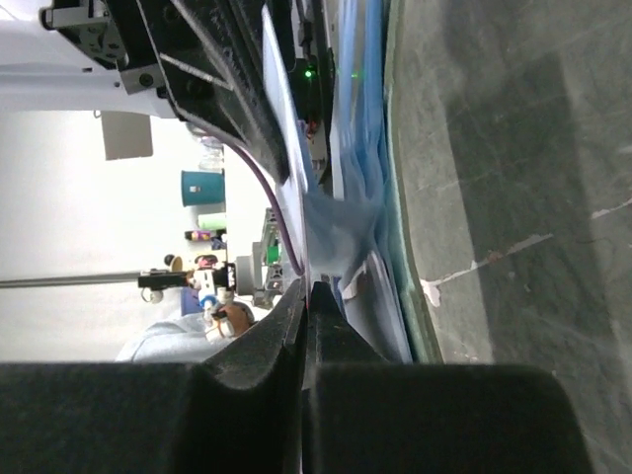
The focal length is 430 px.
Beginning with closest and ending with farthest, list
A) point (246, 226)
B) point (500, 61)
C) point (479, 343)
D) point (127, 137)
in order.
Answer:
1. point (500, 61)
2. point (479, 343)
3. point (127, 137)
4. point (246, 226)

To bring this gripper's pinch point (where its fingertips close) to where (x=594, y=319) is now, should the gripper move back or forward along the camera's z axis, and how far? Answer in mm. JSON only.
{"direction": "back", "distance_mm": 31}

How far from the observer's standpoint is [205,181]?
287.9 centimetres

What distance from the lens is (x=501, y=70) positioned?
156 mm

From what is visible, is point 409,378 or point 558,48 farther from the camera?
point 558,48

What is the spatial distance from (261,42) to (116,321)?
3.022m

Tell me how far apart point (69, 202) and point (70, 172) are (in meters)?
0.209

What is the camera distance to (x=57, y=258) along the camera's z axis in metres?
2.809

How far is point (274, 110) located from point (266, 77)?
0.011 meters

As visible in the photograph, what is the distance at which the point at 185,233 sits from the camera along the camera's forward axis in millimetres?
2915

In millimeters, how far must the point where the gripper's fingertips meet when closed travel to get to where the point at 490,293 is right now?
74

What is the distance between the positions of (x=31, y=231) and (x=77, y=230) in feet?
0.944

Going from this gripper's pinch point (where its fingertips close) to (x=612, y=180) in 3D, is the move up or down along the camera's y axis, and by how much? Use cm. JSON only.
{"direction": "up", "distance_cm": 3.3}

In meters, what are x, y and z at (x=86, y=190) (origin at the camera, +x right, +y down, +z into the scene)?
(-1.522, -0.311, 2.869)

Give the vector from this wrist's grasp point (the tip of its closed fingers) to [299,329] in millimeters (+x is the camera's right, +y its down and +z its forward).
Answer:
(-2, 3, -51)

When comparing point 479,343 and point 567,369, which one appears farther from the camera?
point 479,343

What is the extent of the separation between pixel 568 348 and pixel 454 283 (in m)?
0.069

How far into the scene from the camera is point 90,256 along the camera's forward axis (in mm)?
2830

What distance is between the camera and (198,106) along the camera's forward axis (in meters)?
0.181

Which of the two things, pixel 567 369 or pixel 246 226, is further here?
pixel 246 226

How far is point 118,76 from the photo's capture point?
371mm

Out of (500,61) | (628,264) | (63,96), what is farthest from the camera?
(63,96)

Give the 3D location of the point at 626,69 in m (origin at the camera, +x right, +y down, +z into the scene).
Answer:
(0.079, -0.043, 0.106)

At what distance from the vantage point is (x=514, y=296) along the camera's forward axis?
153mm

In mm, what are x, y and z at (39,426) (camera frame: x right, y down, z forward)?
(-20, 13, 31)

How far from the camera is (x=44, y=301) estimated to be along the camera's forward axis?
9.113 ft

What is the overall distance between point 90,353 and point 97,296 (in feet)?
1.176
